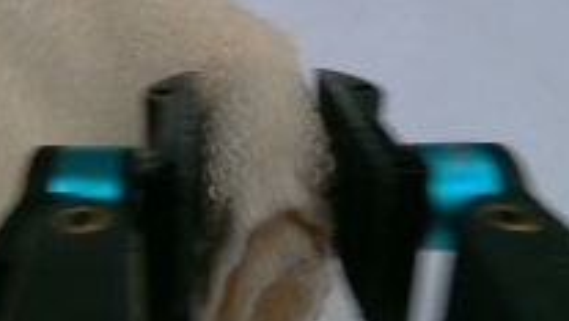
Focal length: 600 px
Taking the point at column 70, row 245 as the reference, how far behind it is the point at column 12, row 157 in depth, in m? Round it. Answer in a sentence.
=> From the viewpoint, the point at column 12, row 157 is farther than the point at column 70, row 245 by approximately 0.09 m.
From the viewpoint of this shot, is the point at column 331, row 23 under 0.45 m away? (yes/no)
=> yes
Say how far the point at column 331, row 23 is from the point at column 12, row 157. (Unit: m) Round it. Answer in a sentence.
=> The real-world distance between the point at column 331, row 23 and the point at column 12, row 157 is approximately 0.12 m.
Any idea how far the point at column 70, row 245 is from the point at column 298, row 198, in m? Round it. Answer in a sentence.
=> The Euclidean distance from the point at column 70, row 245 to the point at column 298, row 198 measures 0.04 m.
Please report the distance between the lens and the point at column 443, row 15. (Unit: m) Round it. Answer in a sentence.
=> In camera coordinates, the point at column 443, row 15 has a depth of 0.22 m.
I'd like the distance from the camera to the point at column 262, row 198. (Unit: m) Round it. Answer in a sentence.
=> From the look of it, the point at column 262, row 198 is 0.09 m from the camera.
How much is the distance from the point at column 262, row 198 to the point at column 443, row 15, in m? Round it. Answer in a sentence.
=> A straight line from the point at column 262, row 198 to the point at column 443, row 15 would be 0.16 m long.
